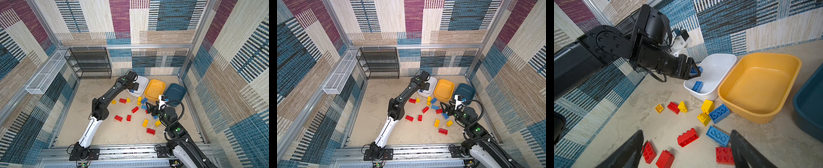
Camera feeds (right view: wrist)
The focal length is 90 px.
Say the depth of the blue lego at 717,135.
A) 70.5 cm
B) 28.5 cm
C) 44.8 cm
B
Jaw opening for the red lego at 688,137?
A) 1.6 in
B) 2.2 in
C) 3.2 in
A
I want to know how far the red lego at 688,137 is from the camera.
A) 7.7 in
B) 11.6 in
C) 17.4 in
B
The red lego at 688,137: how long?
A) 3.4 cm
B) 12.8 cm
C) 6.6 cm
C
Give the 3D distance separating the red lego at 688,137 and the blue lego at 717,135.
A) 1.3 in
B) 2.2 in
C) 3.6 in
C
